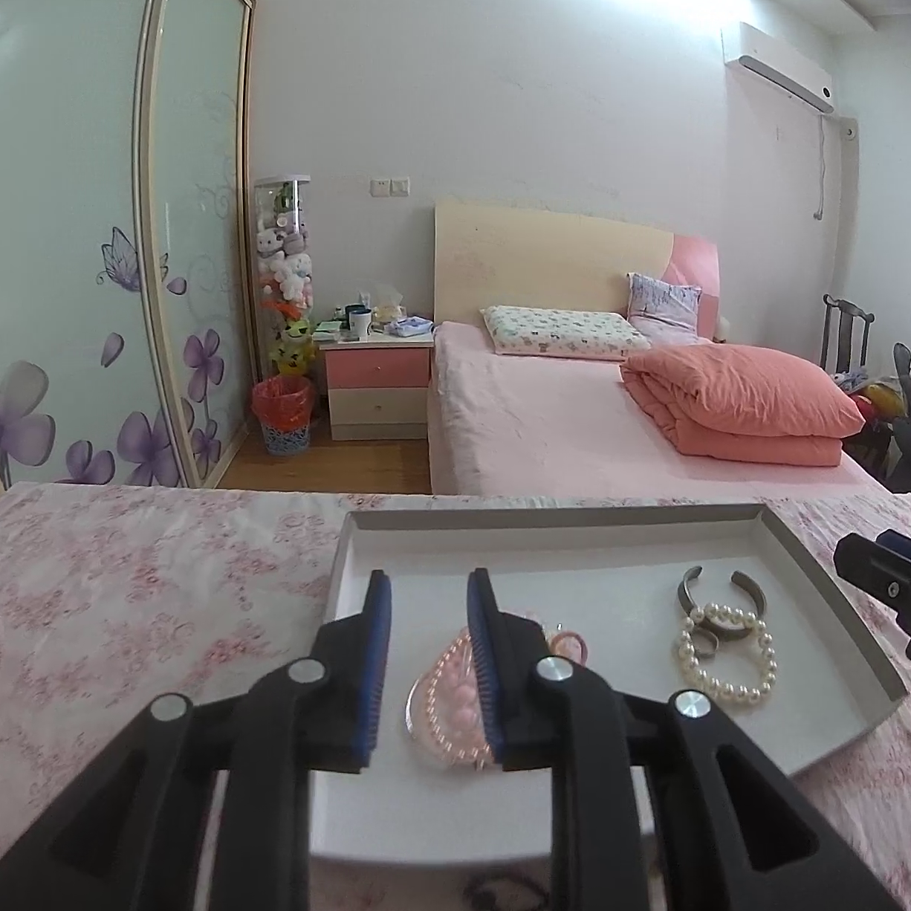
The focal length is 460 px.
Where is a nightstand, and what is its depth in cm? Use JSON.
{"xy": [379, 378], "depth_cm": 185.6}
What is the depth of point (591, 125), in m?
1.595
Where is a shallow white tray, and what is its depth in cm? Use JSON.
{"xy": [602, 573], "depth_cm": 28.1}
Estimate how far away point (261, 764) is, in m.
0.051
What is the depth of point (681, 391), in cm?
107.8
